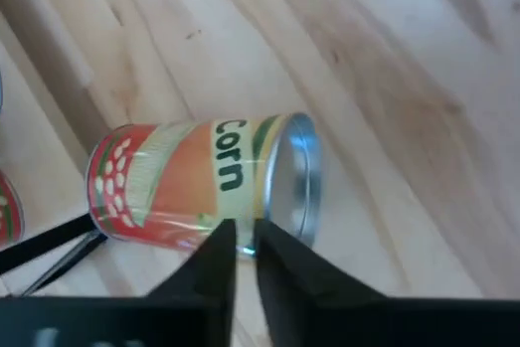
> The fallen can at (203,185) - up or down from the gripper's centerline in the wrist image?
up
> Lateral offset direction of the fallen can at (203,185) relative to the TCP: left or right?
left
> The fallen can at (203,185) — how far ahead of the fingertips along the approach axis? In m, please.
0.011
